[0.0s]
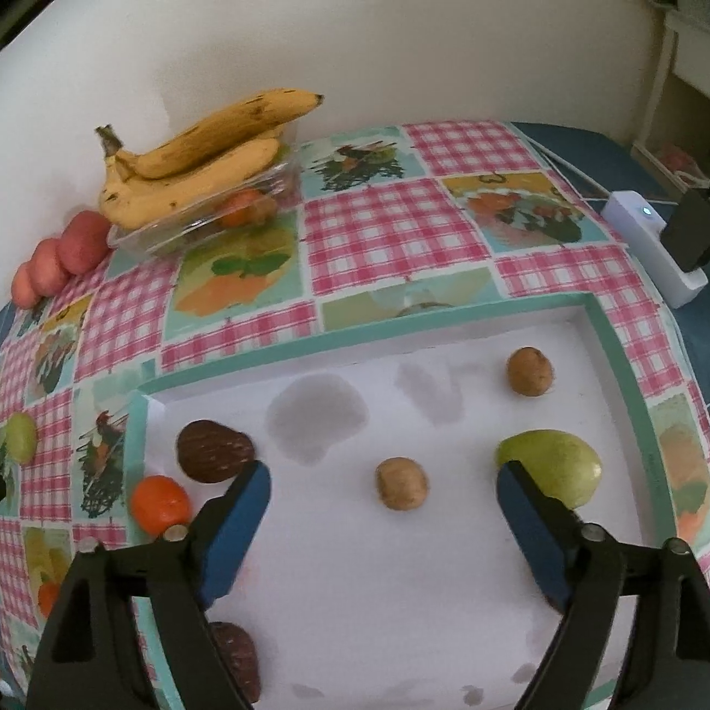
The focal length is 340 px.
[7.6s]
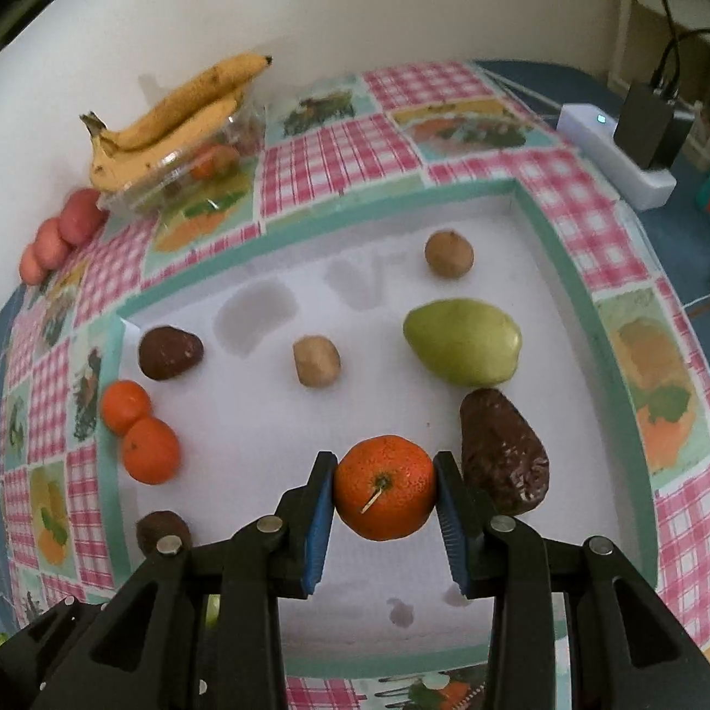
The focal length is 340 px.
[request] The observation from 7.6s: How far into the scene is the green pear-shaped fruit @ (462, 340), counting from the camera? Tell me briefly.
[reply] The green pear-shaped fruit @ (462, 340) has a depth from the camera of 0.129 metres.
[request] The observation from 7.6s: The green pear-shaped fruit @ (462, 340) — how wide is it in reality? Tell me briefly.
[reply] To fit around the green pear-shaped fruit @ (462, 340), the fingers should spread 0.049 metres.
